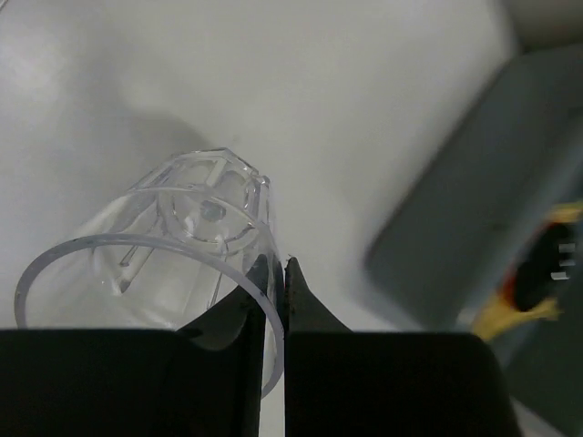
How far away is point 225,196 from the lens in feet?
0.85

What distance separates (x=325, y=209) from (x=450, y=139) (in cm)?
16.4

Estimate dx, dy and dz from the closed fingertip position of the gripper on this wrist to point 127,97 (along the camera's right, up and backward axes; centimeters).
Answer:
(-10.4, 9.9, -8.8)

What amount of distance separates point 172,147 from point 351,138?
0.16 meters

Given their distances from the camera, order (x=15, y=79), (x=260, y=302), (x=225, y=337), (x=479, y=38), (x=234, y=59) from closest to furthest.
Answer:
(x=225, y=337) → (x=260, y=302) → (x=15, y=79) → (x=234, y=59) → (x=479, y=38)

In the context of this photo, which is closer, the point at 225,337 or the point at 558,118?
the point at 225,337

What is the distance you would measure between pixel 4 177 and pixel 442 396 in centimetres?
27.4

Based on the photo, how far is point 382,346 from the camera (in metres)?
0.03

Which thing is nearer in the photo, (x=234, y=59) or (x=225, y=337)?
(x=225, y=337)

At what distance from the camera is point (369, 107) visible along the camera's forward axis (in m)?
0.33

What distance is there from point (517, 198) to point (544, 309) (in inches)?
16.88

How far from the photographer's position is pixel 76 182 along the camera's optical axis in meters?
0.24

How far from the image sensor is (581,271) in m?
0.62

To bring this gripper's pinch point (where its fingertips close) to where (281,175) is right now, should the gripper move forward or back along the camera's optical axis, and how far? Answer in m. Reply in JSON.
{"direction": "forward", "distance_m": 0.157}

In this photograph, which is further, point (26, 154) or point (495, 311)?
point (495, 311)

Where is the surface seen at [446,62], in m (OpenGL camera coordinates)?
(0.152, 0.156, -0.347)

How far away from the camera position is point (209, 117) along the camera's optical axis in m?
0.27

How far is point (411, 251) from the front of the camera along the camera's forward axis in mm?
341

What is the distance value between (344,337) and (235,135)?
0.26m

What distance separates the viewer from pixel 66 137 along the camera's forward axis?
9.02 inches

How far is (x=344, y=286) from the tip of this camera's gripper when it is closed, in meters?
0.25

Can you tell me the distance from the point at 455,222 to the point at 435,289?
0.07 meters

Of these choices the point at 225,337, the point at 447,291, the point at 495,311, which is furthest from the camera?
the point at 495,311

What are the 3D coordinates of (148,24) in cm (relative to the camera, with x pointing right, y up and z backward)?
(-9.2, 12.8, -22.8)

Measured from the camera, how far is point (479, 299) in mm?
257

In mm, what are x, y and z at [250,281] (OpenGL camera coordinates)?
(-13, -19, -111)

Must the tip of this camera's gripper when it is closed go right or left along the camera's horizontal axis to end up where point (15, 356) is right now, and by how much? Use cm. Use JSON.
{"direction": "left", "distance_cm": 1.9}
